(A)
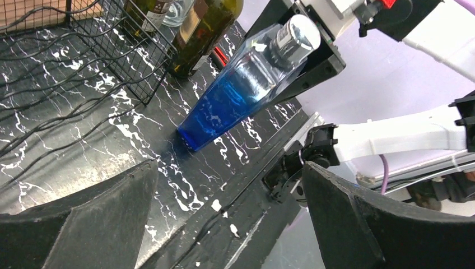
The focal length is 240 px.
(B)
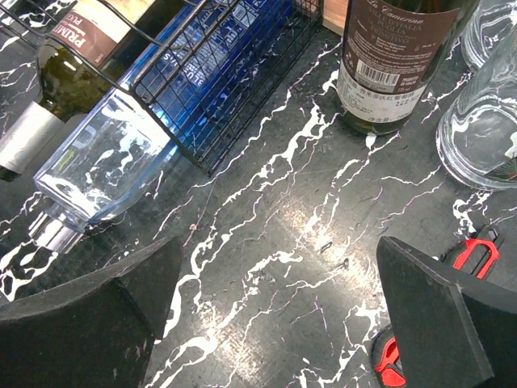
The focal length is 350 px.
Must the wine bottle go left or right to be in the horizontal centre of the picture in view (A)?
right

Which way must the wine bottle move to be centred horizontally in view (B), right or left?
left

